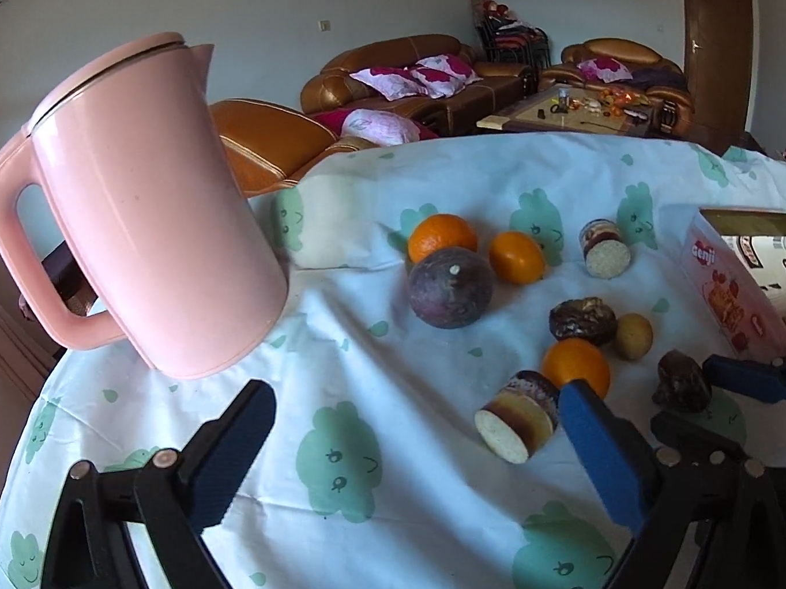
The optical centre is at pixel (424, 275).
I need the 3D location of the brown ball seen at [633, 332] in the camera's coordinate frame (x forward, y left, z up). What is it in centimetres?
(17.0, -12.2, -2.8)
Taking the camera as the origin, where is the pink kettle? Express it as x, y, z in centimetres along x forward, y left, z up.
(18.2, 13.8, 0.7)
